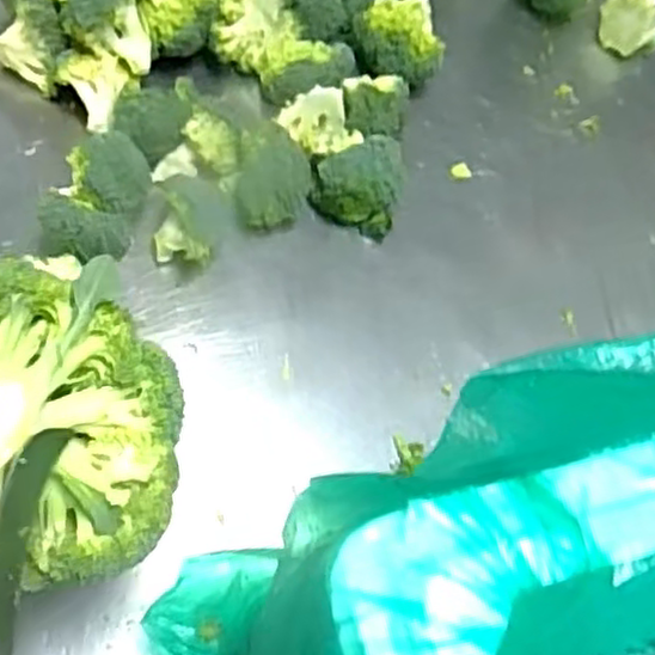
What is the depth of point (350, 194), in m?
0.508
